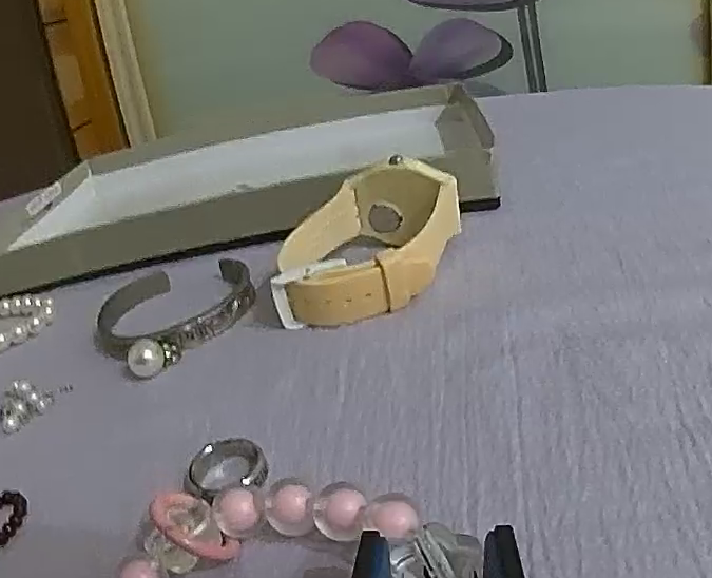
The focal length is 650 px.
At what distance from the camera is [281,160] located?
1.435 feet

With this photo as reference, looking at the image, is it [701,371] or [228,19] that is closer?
[701,371]

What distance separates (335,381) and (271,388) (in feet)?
0.068

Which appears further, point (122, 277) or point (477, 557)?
point (122, 277)

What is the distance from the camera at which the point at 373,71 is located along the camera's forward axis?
0.844 m

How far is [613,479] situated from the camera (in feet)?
0.453

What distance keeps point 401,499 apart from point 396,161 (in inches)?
5.99

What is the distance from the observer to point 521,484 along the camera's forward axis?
14.3cm

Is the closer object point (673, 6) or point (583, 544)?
point (583, 544)

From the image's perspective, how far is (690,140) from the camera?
1.164ft

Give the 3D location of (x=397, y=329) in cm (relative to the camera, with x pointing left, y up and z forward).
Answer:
(-1.4, -1.3, 21.6)

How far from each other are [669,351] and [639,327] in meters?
0.016

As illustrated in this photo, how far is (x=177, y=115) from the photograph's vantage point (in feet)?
2.912

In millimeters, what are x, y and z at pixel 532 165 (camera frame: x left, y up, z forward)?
(-95, 70, 346)

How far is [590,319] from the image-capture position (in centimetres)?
19.9

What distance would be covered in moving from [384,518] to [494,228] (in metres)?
0.172

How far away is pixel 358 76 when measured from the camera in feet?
2.785
